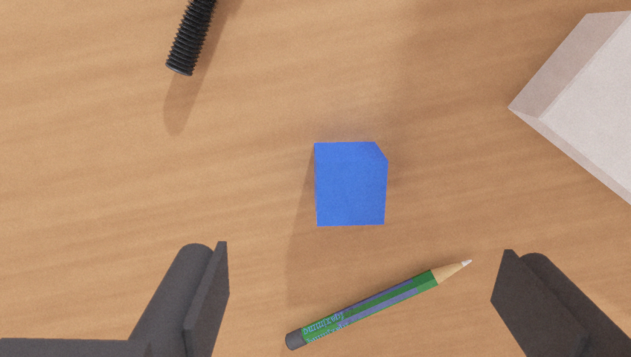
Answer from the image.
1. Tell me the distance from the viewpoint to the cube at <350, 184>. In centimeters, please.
Approximately 13.1 cm
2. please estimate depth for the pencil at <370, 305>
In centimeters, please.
Approximately 17.3 cm
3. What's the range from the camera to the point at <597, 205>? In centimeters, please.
Approximately 16.6 cm
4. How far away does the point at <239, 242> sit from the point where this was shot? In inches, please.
Approximately 6.5 in
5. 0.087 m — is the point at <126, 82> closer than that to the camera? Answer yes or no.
No
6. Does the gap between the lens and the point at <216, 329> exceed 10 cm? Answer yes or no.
No
